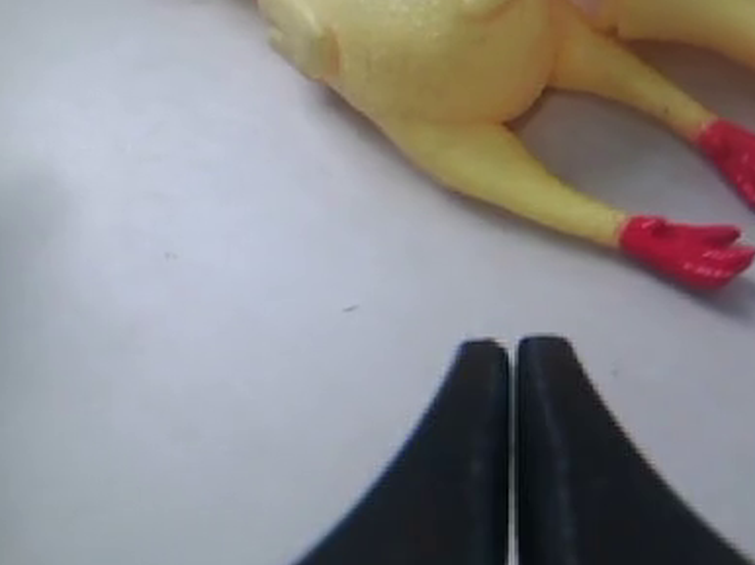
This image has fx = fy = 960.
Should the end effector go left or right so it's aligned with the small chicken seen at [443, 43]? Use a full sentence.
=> With respect to the fingers, the small chicken seen at [443, 43] is located on the left.
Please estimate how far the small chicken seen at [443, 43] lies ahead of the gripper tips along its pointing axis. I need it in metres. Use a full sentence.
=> Counting only the direction the gripper points, the small chicken seen at [443, 43] is ahead of the jaw tips by 0.219 m.
